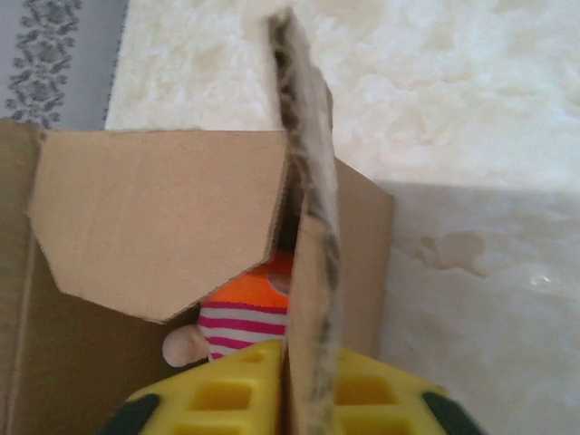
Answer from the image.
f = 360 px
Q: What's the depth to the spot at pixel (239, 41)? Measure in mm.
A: 374 millimeters, roughly.
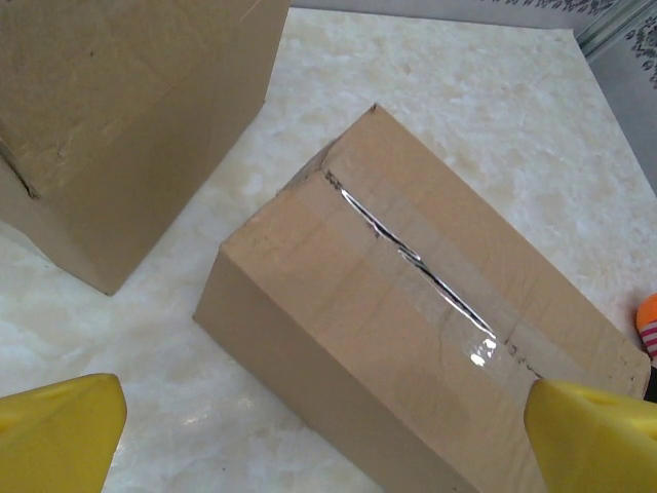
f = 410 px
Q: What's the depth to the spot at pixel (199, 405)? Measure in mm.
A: 300 millimeters, roughly.
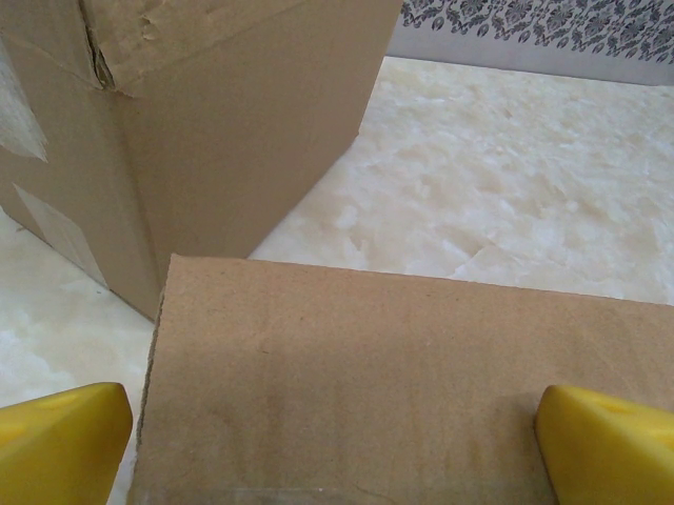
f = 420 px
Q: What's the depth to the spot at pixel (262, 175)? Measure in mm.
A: 218 millimeters, roughly.
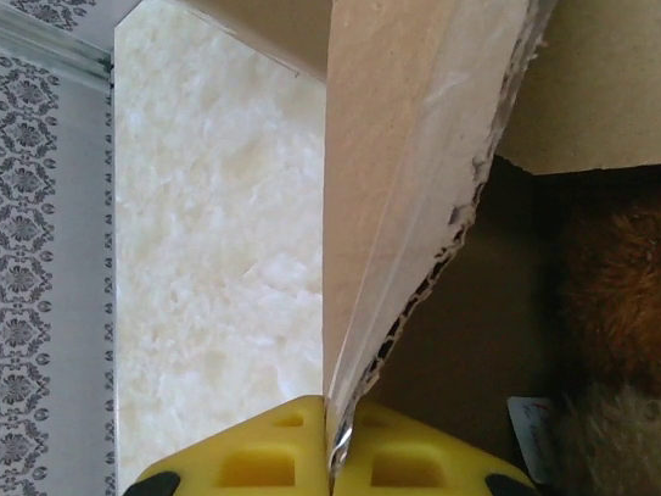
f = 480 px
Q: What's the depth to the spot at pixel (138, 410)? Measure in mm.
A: 478 millimeters, roughly.
